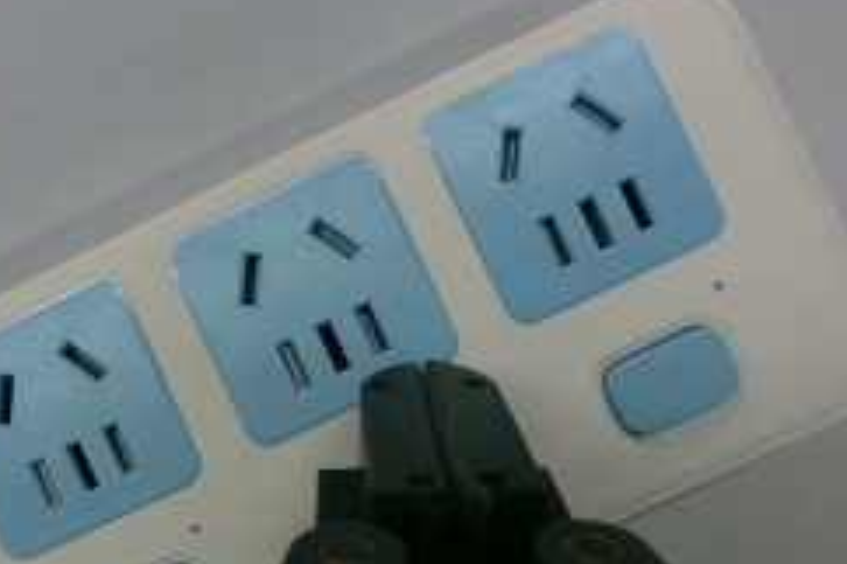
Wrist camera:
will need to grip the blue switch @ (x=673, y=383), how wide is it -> Approximately 0.5 inches
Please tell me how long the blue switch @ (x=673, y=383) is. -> Approximately 0.7 inches
